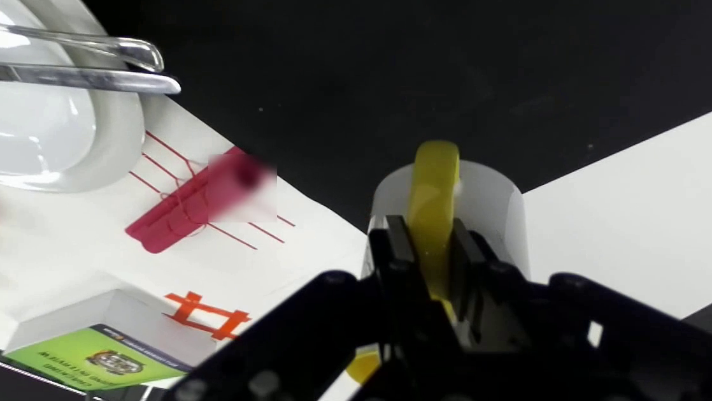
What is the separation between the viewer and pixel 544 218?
391 mm

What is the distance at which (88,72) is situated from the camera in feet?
0.91

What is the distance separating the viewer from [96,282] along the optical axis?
1.750 feet

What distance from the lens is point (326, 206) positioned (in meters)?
0.40

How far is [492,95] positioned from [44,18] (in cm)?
27.2

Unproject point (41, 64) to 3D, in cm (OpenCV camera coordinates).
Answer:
(-19.5, -8.4, 28.3)

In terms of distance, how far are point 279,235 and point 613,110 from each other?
0.29 m

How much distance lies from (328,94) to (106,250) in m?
0.32

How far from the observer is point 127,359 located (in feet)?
1.90

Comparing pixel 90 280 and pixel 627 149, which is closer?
pixel 627 149

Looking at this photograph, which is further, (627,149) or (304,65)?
(627,149)

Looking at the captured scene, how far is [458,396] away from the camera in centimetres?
7.7

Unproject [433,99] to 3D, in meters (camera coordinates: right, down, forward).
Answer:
(0.051, -0.067, 0.308)

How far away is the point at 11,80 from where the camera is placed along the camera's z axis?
0.29 m

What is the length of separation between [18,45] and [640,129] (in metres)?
0.40

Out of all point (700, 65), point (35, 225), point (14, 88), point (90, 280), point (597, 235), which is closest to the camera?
point (700, 65)

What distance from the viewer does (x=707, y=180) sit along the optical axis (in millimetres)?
348
